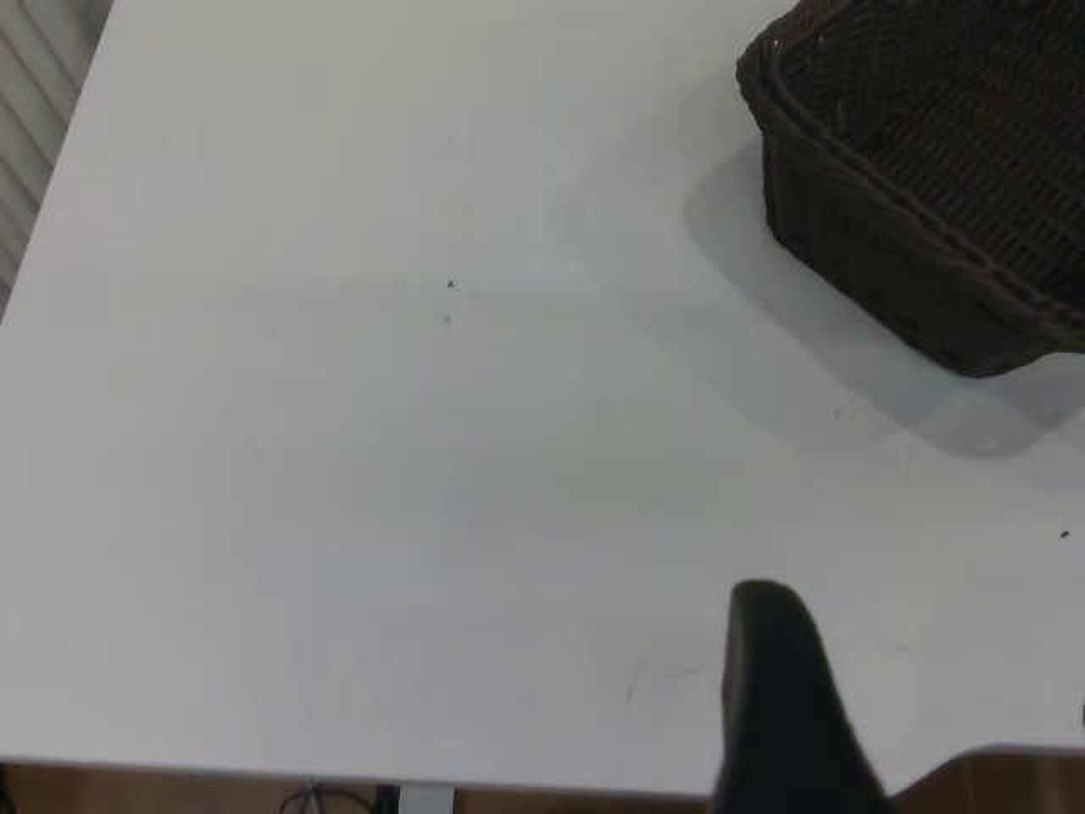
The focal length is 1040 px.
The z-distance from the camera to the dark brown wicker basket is 53.1cm.
